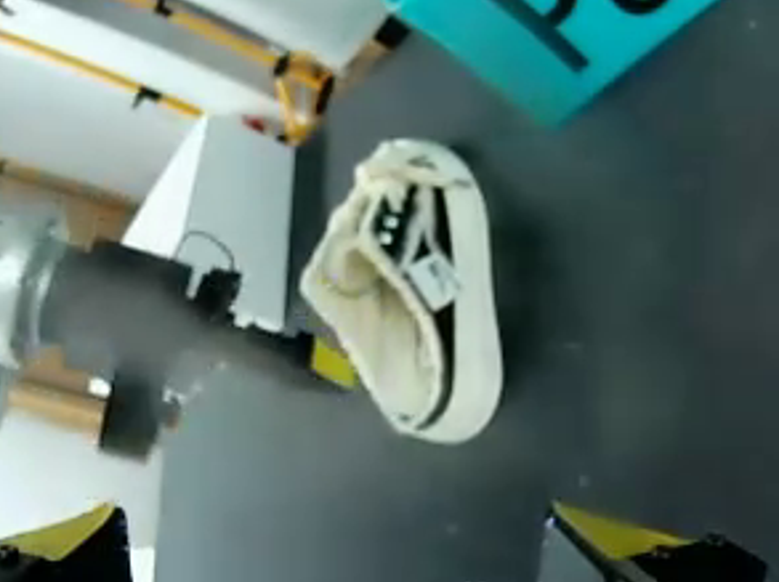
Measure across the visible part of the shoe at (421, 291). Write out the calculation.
Real size ≈ 12.7 cm
Edge pixels: (310, 302), (490, 285)
Size in pixels = √((490 - 310)² + (302 - 285)²) = 181 px
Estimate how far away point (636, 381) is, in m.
0.275
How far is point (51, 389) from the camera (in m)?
1.451
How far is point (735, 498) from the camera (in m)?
0.207
